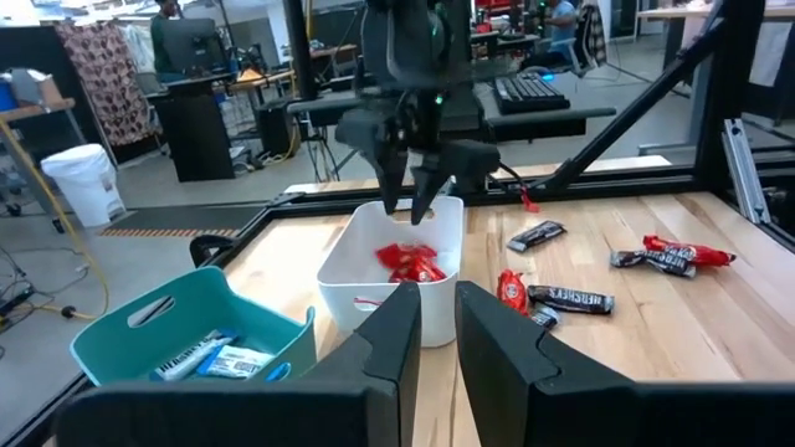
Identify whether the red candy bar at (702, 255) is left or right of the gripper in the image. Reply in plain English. My answer: right.
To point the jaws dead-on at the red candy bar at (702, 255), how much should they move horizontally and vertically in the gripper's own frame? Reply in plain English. Move the gripper 12.3 inches to the right and 4.7 inches down.
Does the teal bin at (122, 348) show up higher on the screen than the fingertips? No.
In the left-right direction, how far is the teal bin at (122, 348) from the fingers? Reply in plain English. Should be 11.1 inches to the left.
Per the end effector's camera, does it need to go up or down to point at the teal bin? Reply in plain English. Down, as the camera sees it.
